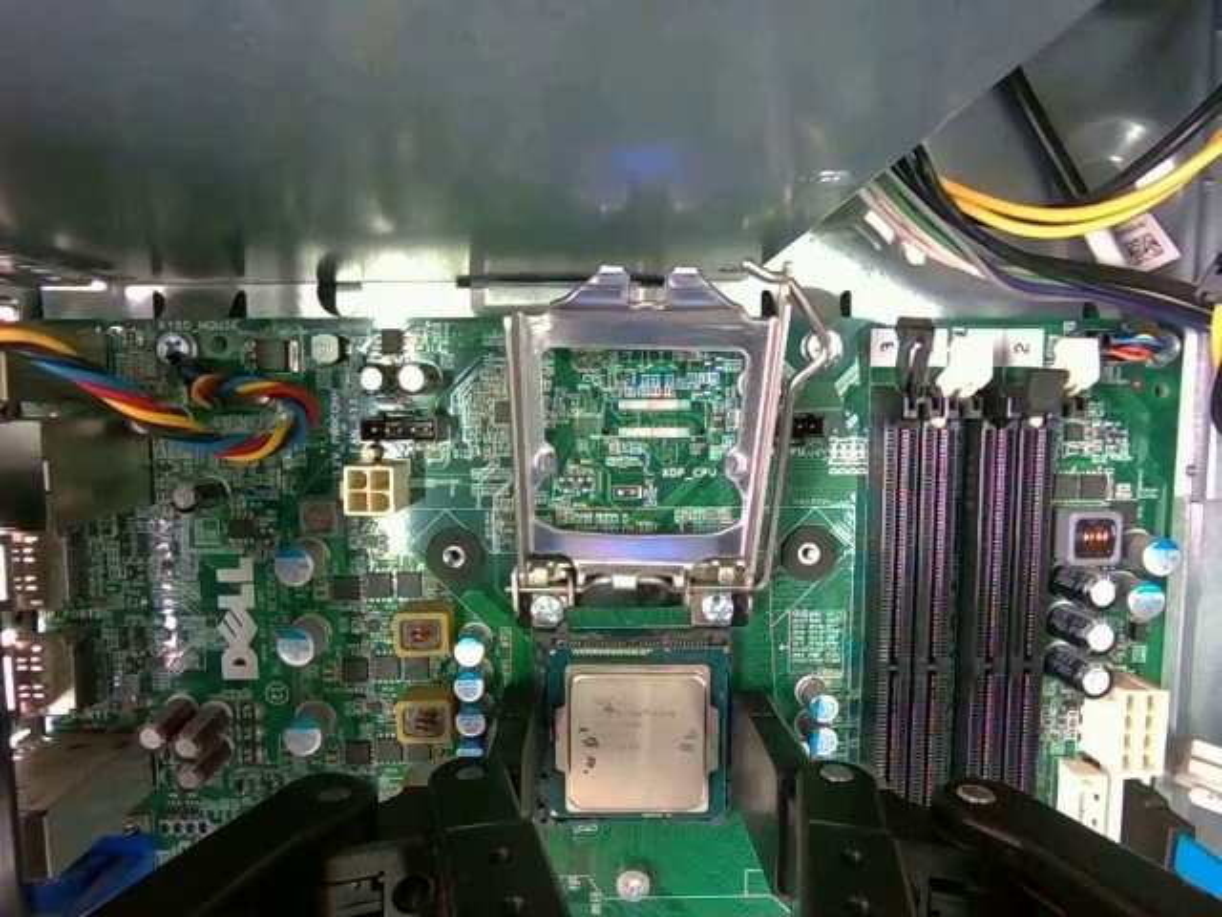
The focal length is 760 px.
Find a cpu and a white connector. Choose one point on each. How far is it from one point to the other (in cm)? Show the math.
Cpu: pixel (640, 738), depth: about 15.7 cm
White connector: pixel (377, 488), depth: about 14.8 cm
Difference in the image plane: about 7.4 cm
Depth difference = 15.7 - 14.8 = 0.9 cm
Straight-line distance = sqrt(difference in the image plane^2 + depth difference^2) = sqrt(7.4^2 + 0.9^2) = 7.5 cm
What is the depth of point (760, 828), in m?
0.127
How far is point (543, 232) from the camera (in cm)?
11.7
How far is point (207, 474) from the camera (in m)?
0.157
